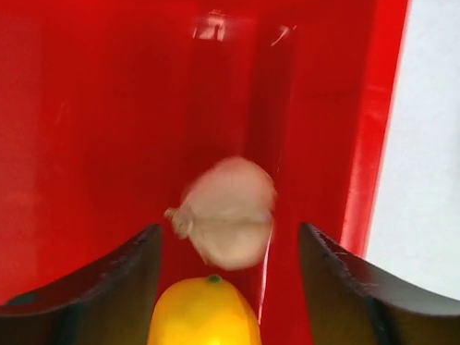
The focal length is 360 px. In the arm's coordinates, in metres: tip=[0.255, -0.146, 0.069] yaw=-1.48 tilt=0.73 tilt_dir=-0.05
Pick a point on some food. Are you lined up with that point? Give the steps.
Food: pixel (223, 214)
Going straight down, the gripper lands at: (224, 216)
Gap right in the picture ≈ 0.000 m
Gap up in the picture ≈ 0.001 m
Picture right, in the arm's axes = (cos(yaw), sin(yaw)) = (cos(-1.48), sin(-1.48)) = (0.091, -0.996)
Picture up, in the arm's axes = (-sin(yaw), cos(yaw)) = (0.996, 0.091)
Move = gap right * picture right + gap up * picture up = 0.000 * (0.091, -0.996) + 0.001 * (0.996, 0.091) = (0.001, 0.000) m
New position = tip + move = (0.255, -0.146) + (0.001, 0.000) = (0.256, -0.146) m
Distance to move = sqrt(0.001^2 + 0.000^2) = 0.001 m
Lined up (within 0.02 m)? 0.001 < 0.02, so yes
